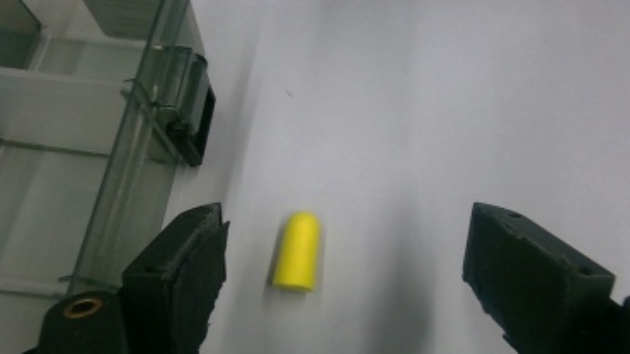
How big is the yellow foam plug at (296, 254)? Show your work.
Actual size ≈ 2.4 cm
Edges: (292, 290), (302, 212)
Apparent size = √((302 − 292)² + (290 − 212)²) = 79 px
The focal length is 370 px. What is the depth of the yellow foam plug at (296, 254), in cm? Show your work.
Depth = focal length × actual size ÷ apparent size = 370 × 2.4 ÷ 79 = 11.2 cm
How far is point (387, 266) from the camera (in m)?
0.123
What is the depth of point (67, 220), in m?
0.121
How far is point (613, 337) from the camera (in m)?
0.061
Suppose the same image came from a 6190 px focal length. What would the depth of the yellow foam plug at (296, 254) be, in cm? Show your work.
Depth = focal length × actual size ÷ apparent size = 6190 × 2.4 ÷ 79 = 188.1 cm
